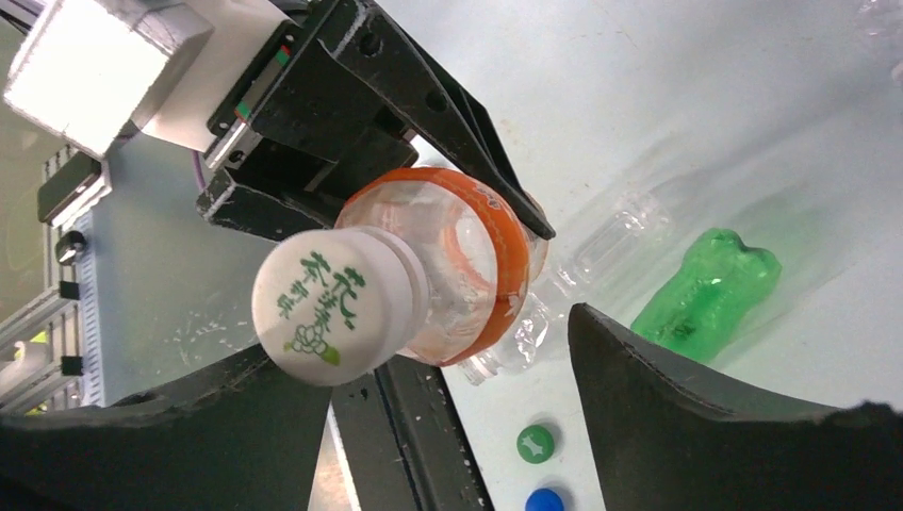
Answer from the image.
The green bottle at pixel (722, 281) has a depth from the camera of 317 millimetres.
The green cap at pixel (535, 439) has a width of 30 millimetres.
To fit around the white cap at pixel (340, 298), the fingers should spread 35 millimetres.
